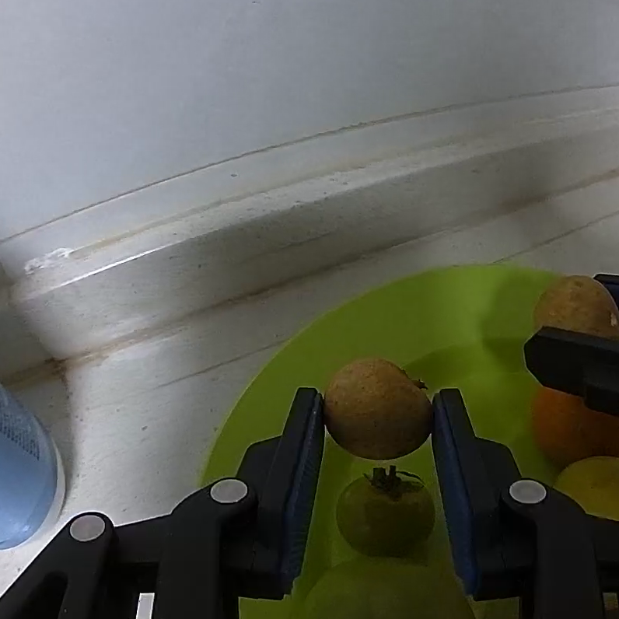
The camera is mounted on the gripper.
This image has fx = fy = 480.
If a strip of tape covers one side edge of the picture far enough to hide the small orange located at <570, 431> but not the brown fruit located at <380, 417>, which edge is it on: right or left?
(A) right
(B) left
(A)
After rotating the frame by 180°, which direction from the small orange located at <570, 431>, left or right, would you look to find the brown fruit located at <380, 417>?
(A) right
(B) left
(A)
